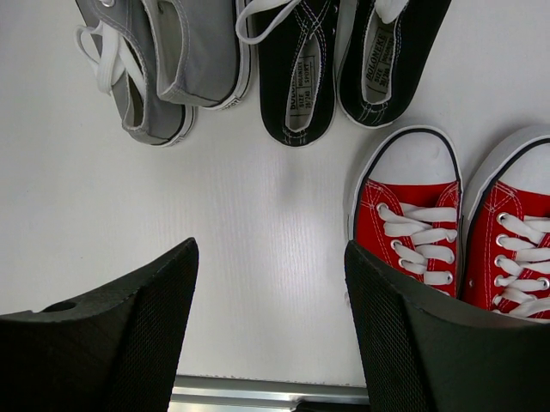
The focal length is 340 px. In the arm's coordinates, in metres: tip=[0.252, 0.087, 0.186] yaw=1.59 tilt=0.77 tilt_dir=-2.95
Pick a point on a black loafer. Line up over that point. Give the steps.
Black loafer: at (394, 33)
Going straight down, the gripper lands at: (303, 203)
Gap right in the picture ≈ 0.067 m
Gap up in the picture ≈ 0.130 m
Picture right, in the arm's axes = (cos(yaw), sin(yaw)) = (cos(1.59), sin(1.59)) = (-0.019, 1.000)
Picture up, in the arm's axes = (-sin(yaw), cos(yaw)) = (-1.000, -0.019)
Move = gap right · picture right + gap up · picture up = 0.067 · (-0.019, 1.000) + 0.130 · (-1.000, -0.019) = (-0.131, 0.065) m
Target = tip + move = (0.252, 0.087) + (-0.131, 0.065) = (0.121, 0.152) m
Distance to move = √((-0.131)² + 0.065²) = 0.146 m
Lined up to begin with (within 0.02 m)? 0.146 ≥ 0.02, so no
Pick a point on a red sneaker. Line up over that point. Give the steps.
Red sneaker: at (406, 193)
Going straight down, the gripper lands at: (303, 203)
Gap right in the picture ≈ 0.083 m
Gap up in the picture ≈ 0.014 m
Picture right, in the arm's axes = (cos(yaw), sin(yaw)) = (cos(1.59), sin(1.59)) = (-0.019, 1.000)
Picture up, in the arm's axes = (-sin(yaw), cos(yaw)) = (-1.000, -0.019)
Move = gap right · picture right + gap up · picture up = 0.083 · (-0.019, 1.000) + 0.014 · (-1.000, -0.019) = (-0.016, 0.083) m
Target = tip + move = (0.252, 0.087) + (-0.016, 0.083) = (0.236, 0.170) m
Distance to move = √((-0.016)² + 0.083²) = 0.085 m
Lined up to begin with (within 0.02 m)? 0.085 ≥ 0.02, so no
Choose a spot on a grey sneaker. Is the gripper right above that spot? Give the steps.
Grey sneaker: at (125, 70)
Going straight down, the gripper lands at: (303, 203)
Gap right in the picture ≈ -0.142 m
Gap up in the picture ≈ 0.111 m
Picture right, in the arm's axes = (cos(yaw), sin(yaw)) = (cos(1.59), sin(1.59)) = (-0.019, 1.000)
Picture up, in the arm's axes = (-sin(yaw), cos(yaw)) = (-1.000, -0.019)
Move = gap right · picture right + gap up · picture up = -0.142 · (-0.019, 1.000) + 0.111 · (-1.000, -0.019) = (-0.108, -0.144) m
Target = tip + move = (0.252, 0.087) + (-0.108, -0.144) = (0.144, -0.057) m
Distance to move = √((-0.108)² + (-0.144)²) = 0.180 m
Lined up (within 0.02 m)? 0.180 ≥ 0.02, so no
